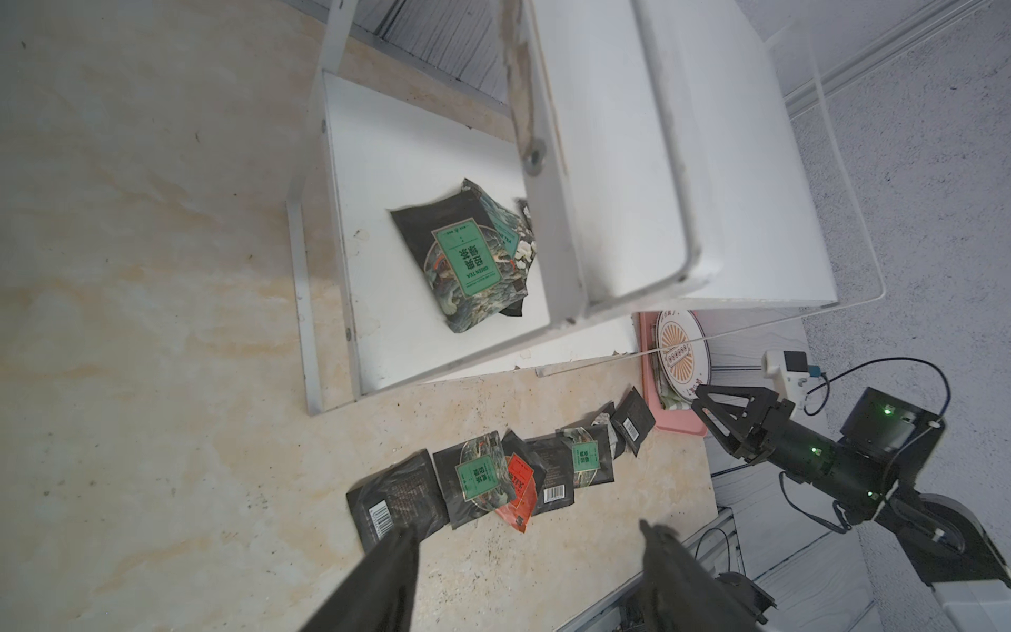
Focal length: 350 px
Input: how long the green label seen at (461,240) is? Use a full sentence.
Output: The actual length of the green label seen at (461,240) is close to 4.9 centimeters.
